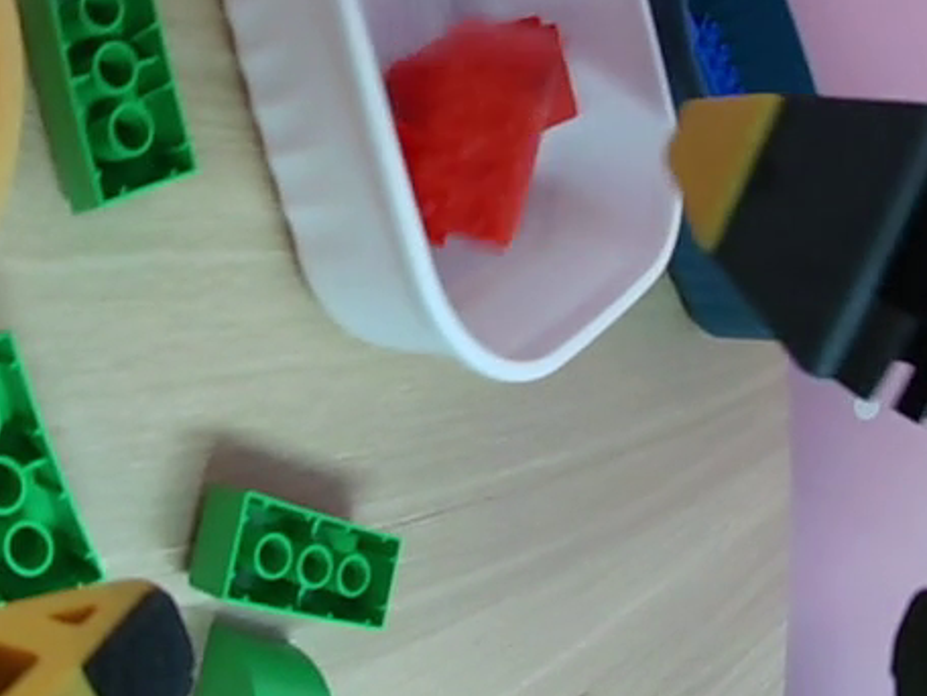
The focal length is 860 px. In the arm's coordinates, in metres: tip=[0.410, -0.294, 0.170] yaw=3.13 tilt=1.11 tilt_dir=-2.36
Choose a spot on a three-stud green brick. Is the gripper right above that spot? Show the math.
Three-stud green brick: pixel (265, 552)
Spot straight below the gripper: (60, 507)
Offset right in the image ≈ 0.067 m
Offset up in the image ≈ -0.015 m
Image right, in the arm's axes = (cos(yaw), sin(yaw)) = (cos(3.13), sin(3.13)) = (-1.000, 0.012)
Image up, in the arm's axes = (-sin(yaw), cos(yaw)) = (-0.012, -1.000)
Move = offset right × image right + offset up × image up = 0.067 × (-1.000, 0.012) + (-0.015) × (-0.012, -1.000) = (-0.067, 0.016) m
New position = tip + move = (0.410, -0.294) + (-0.067, 0.016) = (0.343, -0.278) m
Distance to move = √((-0.067)² + 0.016²) = 0.069 m
Lined up (within 0.02 m)? 0.069 ≥ 0.02, so no
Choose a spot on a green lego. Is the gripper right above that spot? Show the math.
Green lego: pixel (96, 49)
Spot straight below the gripper: (60, 507)
Offset right in the image ≈ -0.001 m
Offset up in the image ≈ 0.110 m
Image right, in the arm's axes = (cos(yaw), sin(yaw)) = (cos(3.13), sin(3.13)) = (-1.000, 0.012)
Image up, in the arm's axes = (-sin(yaw), cos(yaw)) = (-0.012, -1.000)
Move = offset right × image right + offset up × image up = -0.001 × (-1.000, 0.012) + 0.110 × (-0.012, -1.000) = (0.000, -0.110) m
New position = tip + move = (0.410, -0.294) + (0.000, -0.110) = (0.410, -0.404) m
Distance to move = √(0.000² + (-0.110)²) = 0.110 m
Lined up (within 0.02 m)? 0.110 ≥ 0.02, so no
